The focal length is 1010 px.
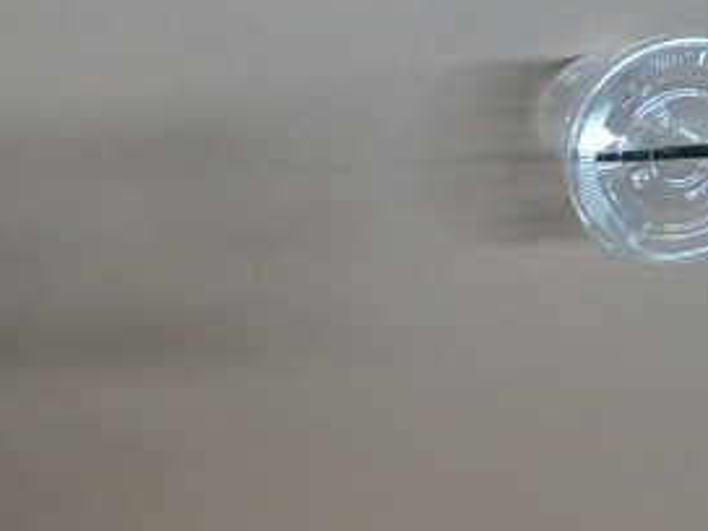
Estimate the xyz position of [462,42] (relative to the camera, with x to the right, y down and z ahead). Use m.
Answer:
(0.058, -0.121, 0.566)

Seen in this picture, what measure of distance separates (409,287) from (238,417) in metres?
0.134

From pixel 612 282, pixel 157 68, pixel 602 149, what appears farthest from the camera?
pixel 612 282

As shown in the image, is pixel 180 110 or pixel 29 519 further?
pixel 29 519

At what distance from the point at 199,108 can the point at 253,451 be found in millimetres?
215

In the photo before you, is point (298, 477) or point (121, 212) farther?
point (298, 477)

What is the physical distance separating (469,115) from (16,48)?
25.3 cm

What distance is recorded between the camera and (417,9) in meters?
0.559

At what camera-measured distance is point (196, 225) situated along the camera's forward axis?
0.586 meters

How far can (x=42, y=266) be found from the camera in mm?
589

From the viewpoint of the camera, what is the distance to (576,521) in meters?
0.653

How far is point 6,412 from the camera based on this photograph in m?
0.613

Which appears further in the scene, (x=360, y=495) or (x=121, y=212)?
(x=360, y=495)

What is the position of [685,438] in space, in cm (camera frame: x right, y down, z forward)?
(20.9, 11.0, 64.0)

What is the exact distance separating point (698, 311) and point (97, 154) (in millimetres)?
366

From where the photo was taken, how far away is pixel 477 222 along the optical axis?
59.4cm

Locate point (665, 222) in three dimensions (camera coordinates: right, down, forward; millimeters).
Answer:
(136, -18, 452)

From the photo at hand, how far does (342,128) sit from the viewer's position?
575mm

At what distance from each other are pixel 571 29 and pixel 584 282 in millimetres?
145

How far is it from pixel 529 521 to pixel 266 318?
0.720 ft

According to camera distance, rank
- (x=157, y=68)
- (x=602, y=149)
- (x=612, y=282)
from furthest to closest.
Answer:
1. (x=612, y=282)
2. (x=157, y=68)
3. (x=602, y=149)

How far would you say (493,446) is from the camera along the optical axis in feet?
2.083

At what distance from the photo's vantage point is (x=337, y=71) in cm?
56.6
